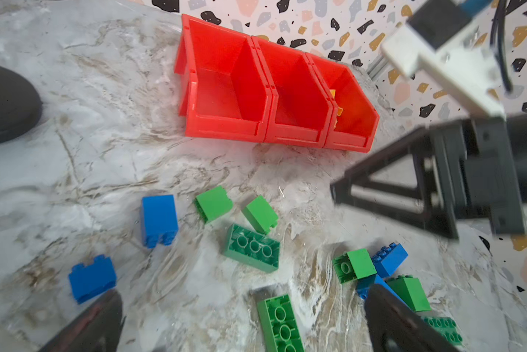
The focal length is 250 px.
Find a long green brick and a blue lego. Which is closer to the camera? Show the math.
Long green brick: pixel (282, 340), depth ≈ 24.6 cm
Blue lego: pixel (94, 278), depth ≈ 20.1 cm
Comparison: 20.1 < 24.6
Closer to the camera: blue lego
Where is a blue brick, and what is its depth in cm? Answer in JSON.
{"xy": [390, 257], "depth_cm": 35.3}
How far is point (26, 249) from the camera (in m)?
0.218
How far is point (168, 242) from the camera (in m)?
0.257
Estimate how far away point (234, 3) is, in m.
0.556
